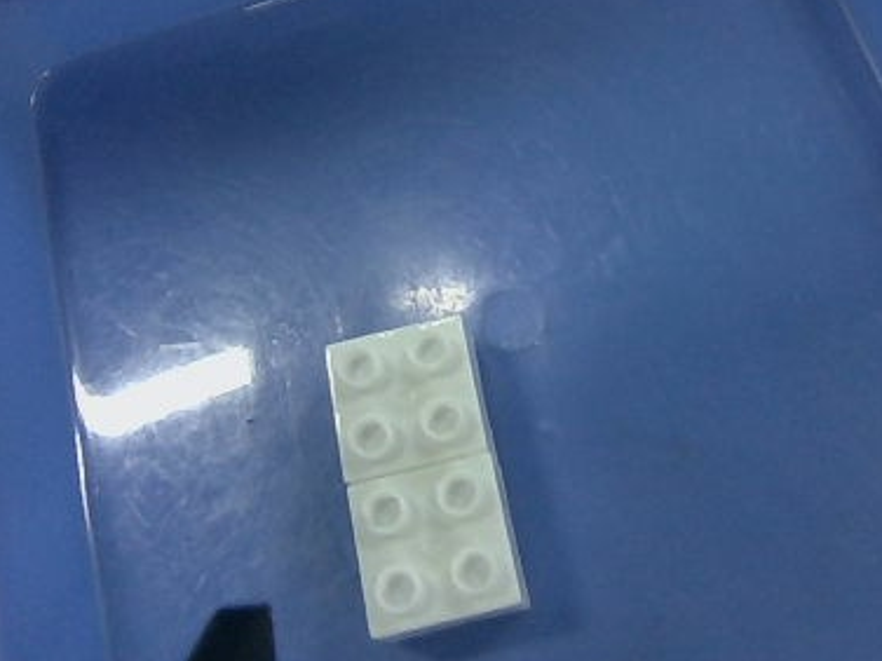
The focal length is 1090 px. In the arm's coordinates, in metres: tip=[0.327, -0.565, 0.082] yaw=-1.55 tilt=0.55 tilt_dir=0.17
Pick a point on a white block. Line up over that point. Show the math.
White block: at (435, 547)
Where the gripper would land: (615, 658)
Offset right in the image ≈ -0.036 m
Offset up in the image ≈ 0.021 m
Image right, in the arm's axes = (cos(yaw), sin(yaw)) = (cos(-1.55), sin(-1.55)) = (0.021, -1.000)
Image up, in the arm's axes = (-sin(yaw), cos(yaw)) = (1.000, 0.021)
Move = offset right × image right + offset up × image up = -0.036 × (0.021, -1.000) + 0.021 × (1.000, 0.021) = (0.020, 0.036) m
Target = tip + move = (0.327, -0.565) + (0.020, 0.036) = (0.347, -0.529) m
Length of the move = √(0.020² + 0.036²) = 0.041 m
Lined up to begin with (within 0.02 m)? 0.041 ≥ 0.02, so no
